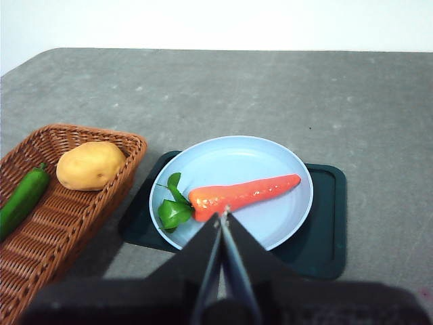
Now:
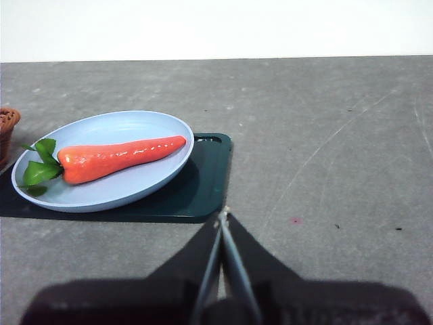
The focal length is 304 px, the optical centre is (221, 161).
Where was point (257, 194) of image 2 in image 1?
[380, 253]
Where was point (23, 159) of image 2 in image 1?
[155, 192]
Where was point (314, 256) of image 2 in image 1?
out of view
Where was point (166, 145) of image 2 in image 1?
[282, 185]
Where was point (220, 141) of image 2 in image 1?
[333, 178]
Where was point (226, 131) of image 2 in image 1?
[336, 160]
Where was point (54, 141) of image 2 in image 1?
[179, 174]
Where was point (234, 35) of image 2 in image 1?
[337, 26]
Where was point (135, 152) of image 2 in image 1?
[255, 193]
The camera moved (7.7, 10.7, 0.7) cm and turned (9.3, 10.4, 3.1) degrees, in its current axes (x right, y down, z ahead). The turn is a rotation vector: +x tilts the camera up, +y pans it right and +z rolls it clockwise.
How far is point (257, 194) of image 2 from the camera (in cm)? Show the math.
Same point in image 1: (380, 253)
Lens distortion: small
With the camera's turn undone = (380, 253) rotated by (-9.3, -10.4, -3.1) degrees = (328, 293)
Parallax in y = 293 − 194 = 99 px
Pixels from centre = 293 − 161 = 132 px
Depth = (focal length × move down − pixels from centre × move ahead) ÷ parallax = (304 × 10.7 − 132 × 0.7) ÷ 99 = (3252.8 − 92.4) ÷ 99 = 3160.4 ÷ 99 = 31.9 cm
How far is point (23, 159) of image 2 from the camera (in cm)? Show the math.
Same point in image 1: (155, 192)
Lens distortion: small
With the camera's turn undone = (155, 192) rotated by (-9.3, -10.4, -3.1) degrees = (94, 252)
Parallax in y = 252 − 159 = 93 px
Pixels from centre = 252 − 161 = 91 px
Depth = (focal length × move down − pixels from centre × move ahead) ÷ parallax = (304 × 10.7 − 91 × 0.7) ÷ 93 = (3252.8 − 63.7) ÷ 93 = 3189.1 ÷ 93 = 34.3 cm
